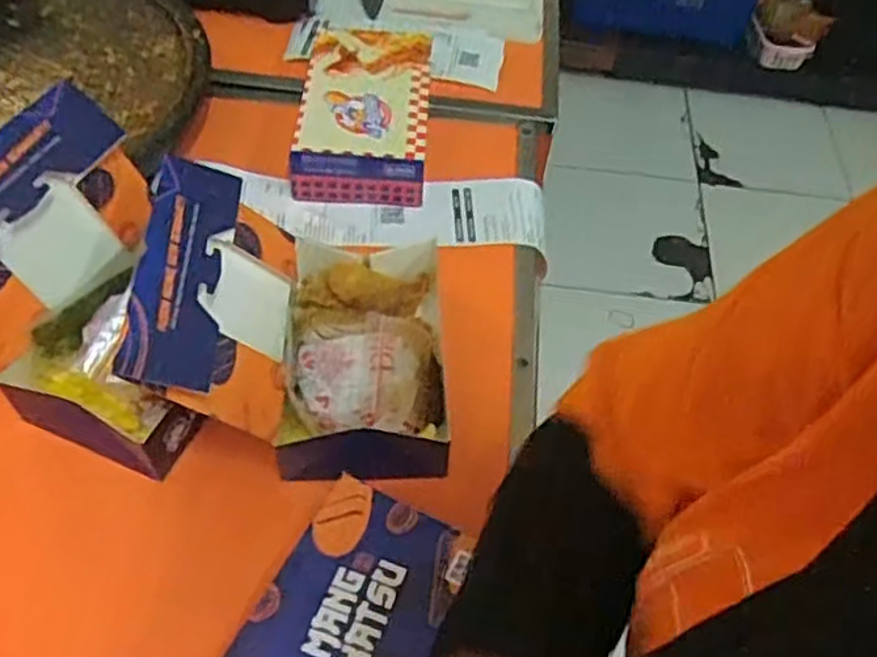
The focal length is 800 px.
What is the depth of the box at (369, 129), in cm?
73.1
